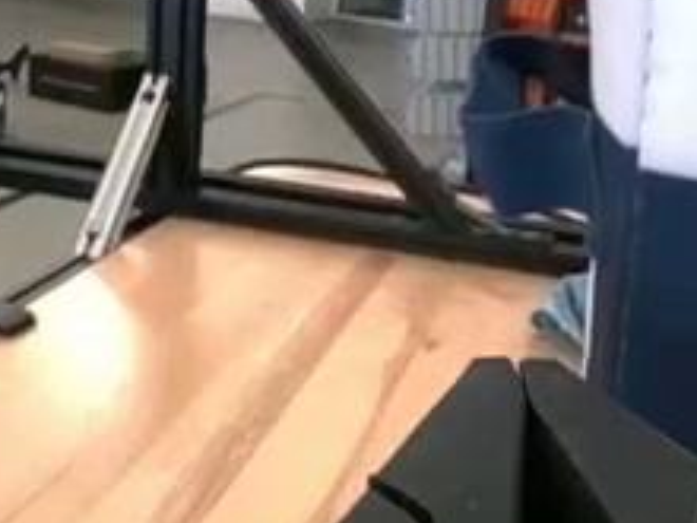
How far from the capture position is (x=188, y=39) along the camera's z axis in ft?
2.473

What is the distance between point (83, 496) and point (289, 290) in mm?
255

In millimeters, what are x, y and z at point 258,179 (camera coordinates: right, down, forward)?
(-73, -69, 856)

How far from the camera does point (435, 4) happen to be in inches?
108.18

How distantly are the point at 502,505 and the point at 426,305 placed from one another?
0.590m

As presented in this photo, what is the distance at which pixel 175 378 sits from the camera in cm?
54.5

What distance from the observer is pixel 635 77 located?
0.135 meters

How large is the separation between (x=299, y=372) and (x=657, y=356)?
0.428m

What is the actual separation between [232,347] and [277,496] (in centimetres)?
15.2

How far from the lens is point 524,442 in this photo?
3.39 inches

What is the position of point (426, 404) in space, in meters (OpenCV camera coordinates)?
(0.041, 0.074, 0.534)

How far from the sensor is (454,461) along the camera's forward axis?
0.257 ft

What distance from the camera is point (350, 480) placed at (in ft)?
1.517

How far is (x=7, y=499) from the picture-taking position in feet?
1.426

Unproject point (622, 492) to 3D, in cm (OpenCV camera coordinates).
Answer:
(2.0, 1.6, 7.2)

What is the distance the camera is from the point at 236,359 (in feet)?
1.870
